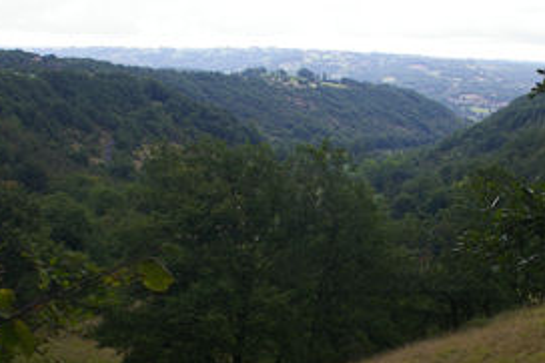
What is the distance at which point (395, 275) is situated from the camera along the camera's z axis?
1153 inches

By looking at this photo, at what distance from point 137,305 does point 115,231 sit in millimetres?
3682

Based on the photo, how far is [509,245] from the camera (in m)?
3.78

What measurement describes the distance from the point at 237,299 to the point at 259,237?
11.8 feet

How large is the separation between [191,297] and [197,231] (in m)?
3.36

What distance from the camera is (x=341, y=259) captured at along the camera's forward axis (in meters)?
27.8

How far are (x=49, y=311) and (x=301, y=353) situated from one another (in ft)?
79.3

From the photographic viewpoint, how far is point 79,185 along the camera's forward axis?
80.0m

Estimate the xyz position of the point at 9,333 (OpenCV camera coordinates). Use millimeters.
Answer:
(-569, 337, 1319)

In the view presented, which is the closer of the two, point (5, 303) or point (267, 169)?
point (5, 303)

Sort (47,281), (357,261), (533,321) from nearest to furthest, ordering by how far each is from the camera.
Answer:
(47,281) → (533,321) → (357,261)

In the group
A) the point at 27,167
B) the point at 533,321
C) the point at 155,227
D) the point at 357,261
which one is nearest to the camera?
the point at 533,321

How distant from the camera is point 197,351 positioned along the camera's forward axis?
73.8 feet

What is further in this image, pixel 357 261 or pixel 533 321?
pixel 357 261

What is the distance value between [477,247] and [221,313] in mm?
19107

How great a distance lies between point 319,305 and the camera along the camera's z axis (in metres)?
26.9

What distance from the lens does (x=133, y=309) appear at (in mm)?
22597

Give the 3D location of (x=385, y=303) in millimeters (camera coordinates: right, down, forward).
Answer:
(5814, 6259, 28957)

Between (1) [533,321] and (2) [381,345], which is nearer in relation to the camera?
(1) [533,321]

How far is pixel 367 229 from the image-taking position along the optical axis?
2811 centimetres

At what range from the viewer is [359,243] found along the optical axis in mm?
27996

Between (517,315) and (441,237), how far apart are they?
1247 cm

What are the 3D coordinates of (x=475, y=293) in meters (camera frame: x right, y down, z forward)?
(11.21, 6.18, 30.77)
